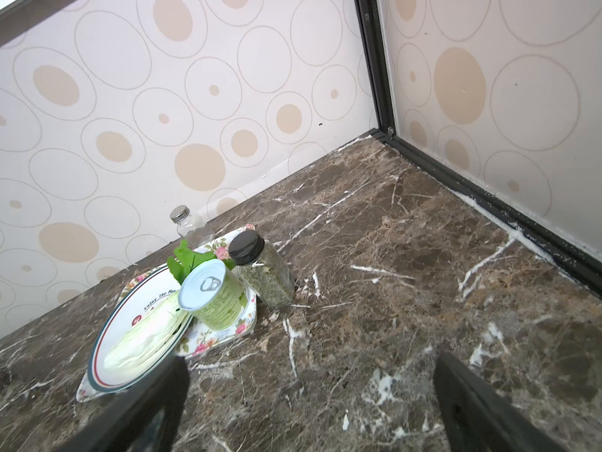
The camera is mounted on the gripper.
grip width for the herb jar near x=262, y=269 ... 0.050 metres
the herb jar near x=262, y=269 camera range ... 0.301 metres
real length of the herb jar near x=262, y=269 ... 0.112 metres
